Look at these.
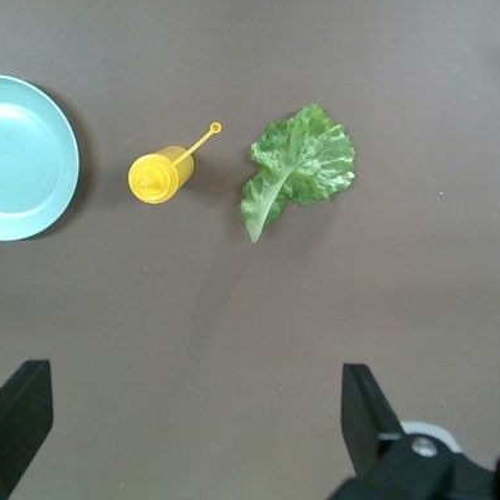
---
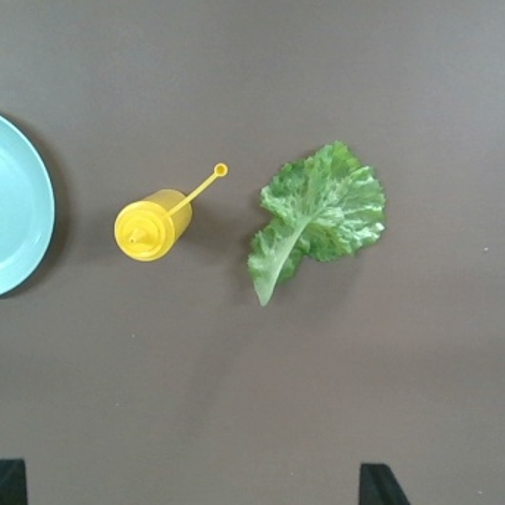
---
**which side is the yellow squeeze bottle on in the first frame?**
Left

